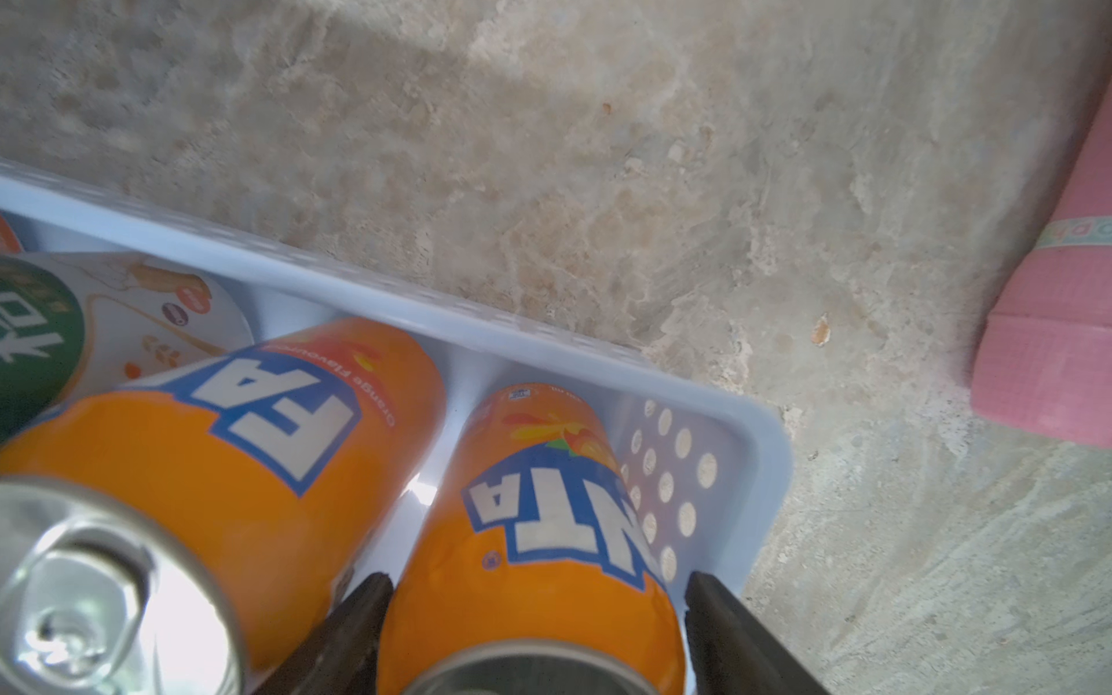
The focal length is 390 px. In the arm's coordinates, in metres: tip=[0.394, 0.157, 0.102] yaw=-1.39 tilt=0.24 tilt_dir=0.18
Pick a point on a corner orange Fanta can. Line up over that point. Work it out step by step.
Corner orange Fanta can: pixel (530, 482)
Going straight down, the gripper lands at: (542, 439)
Error right in the image ≈ -0.003 m
Error up in the image ≈ 0.026 m (as if seen from straight overhead; perspective puts the point's pixel below the landing spot)
Image right, in the arm's axes = (cos(yaw), sin(yaw)) = (cos(-1.39), sin(-1.39)) = (0.180, -0.984)
Image up, in the arm's axes = (-sin(yaw), cos(yaw)) = (0.984, 0.180)
Move = error right * image right + error up * image up = -0.003 * (0.180, -0.984) + 0.026 * (0.984, 0.180) = (0.025, 0.008) m
Target = tip + move = (0.394, 0.157) + (0.025, 0.008) = (0.419, 0.165) m
Length of the move = sqrt(0.025^2 + 0.008^2) = 0.026 m
Lined up before moving (within 0.02 m)? 0.026 >= 0.02, so no
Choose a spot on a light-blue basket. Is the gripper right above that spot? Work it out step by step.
Light-blue basket: pixel (764, 457)
Going straight down, the gripper lands at: (542, 439)
Error right in the image ≈ 0.051 m
Error up in the image ≈ 0.032 m (as if seen from straight overhead; perspective puts the point's pixel below the landing spot)
Image right, in the arm's axes = (cos(yaw), sin(yaw)) = (cos(-1.39), sin(-1.39)) = (0.180, -0.984)
Image up, in the arm's axes = (-sin(yaw), cos(yaw)) = (0.984, 0.180)
Move = error right * image right + error up * image up = 0.051 * (0.180, -0.984) + 0.032 * (0.984, 0.180) = (0.041, -0.044) m
Target = tip + move = (0.394, 0.157) + (0.041, -0.044) = (0.435, 0.113) m
Length of the move = sqrt(0.041^2 + (-0.044)^2) = 0.060 m
Lined up (within 0.02 m)? 0.060 >= 0.02, so no
